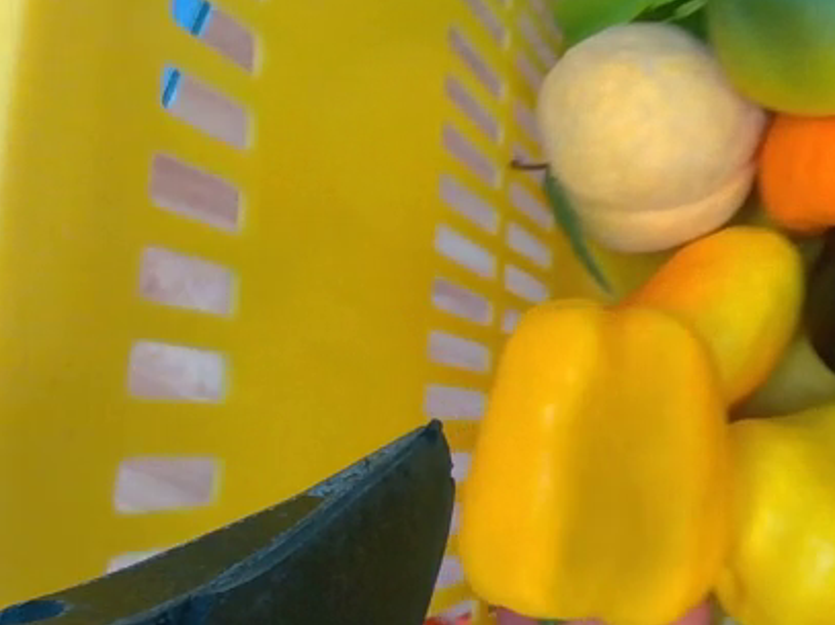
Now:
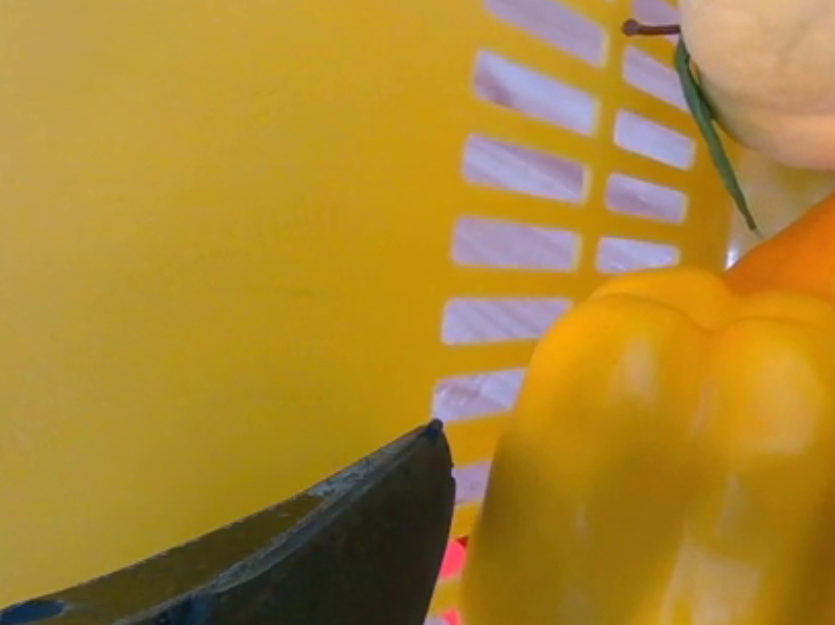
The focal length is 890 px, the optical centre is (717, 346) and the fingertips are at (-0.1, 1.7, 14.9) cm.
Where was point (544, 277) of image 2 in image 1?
[478, 333]
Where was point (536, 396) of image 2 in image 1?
[511, 384]
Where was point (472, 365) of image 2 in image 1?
[444, 386]
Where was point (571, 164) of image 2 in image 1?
[486, 255]
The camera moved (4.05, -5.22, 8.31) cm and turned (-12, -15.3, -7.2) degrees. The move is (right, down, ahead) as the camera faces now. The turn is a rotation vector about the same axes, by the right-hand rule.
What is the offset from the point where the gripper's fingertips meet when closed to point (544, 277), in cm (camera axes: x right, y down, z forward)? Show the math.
Same point in image 1: (478, 333)
Lens distortion: small
Corrected for the turn = (478, 333) rotated by (12, 15.3, 7.2) degrees = (734, 131)
Disparity in x = 734 - 544 = 190 px
Pixels from centre = 734 - 717 = 17 px
Depth = (focal length * move right - pixels from centre * move ahead) / disparity = (890 * 4.05 - 17 * 8.31) / 190 = (3604.5 - 141.27) / 190 = 3463.23 / 190 = 18.2 cm
Right of the camera = (x - centre x) * depth / focal length = (544 - 717) * 18.2 / 890 = -3.5 cm
Down from the camera = (y - centre y) * depth / focal length = (277 - 346) * 18.2 / 890 = -1.4 cm
From the fingertips = (right, down, depth) - fingertips = (-3.5, -1.4, 18.2) - (-0.1, 1.7, 14.9) = (-3.4, -3.1, 3.3) cm
Between the fingers? no
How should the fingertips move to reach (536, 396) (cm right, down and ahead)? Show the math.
Same point in image 1: (511, 384)
Lens distortion: small
Corrected for the turn = (511, 384) rotated by (12, 15.3, 7.2) degrees = (760, 186)
Disparity in x = 760 - 536 = 224 px
Pixels from centre = 760 - 717 = 43 px
Depth = (focal length * move right - pixels from centre * move ahead) / disparity = (890 * 4.05 - 43 * 8.31) / 224 = (3604.5 - 357.33) / 224 = 3247.17 / 224 = 14.5 cm
Right of the camera = (x - centre x) * depth / focal length = (536 - 717) * 14.5 / 890 = -2.9 cm
Down from the camera = (y - centre y) * depth / focal length = (396 - 346) * 14.5 / 890 = 0.8 cm
From the fingertips = (right, down, depth) - fingertips = (-2.9, 0.8, 14.5) - (-0.1, 1.7, 14.9) = (-2.8, -0.9, -0.4) cm
Between the fingers? maybe
